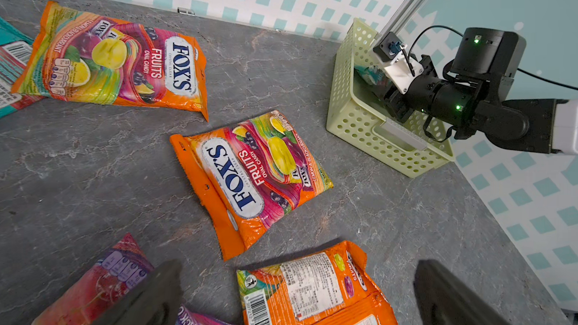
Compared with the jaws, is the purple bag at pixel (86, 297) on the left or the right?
For the purple bag at pixel (86, 297), it's left.

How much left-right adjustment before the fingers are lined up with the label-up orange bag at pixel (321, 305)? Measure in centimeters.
Around 2.5 centimeters to the right.

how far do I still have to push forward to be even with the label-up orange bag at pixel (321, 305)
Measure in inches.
3.2 inches from the fingertips.

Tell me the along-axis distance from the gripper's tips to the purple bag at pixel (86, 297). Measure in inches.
Around 1.3 inches to go.

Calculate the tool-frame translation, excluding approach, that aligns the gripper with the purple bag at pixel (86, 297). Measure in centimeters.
You'd move 13.3 centimeters to the left and 6.7 centimeters down.

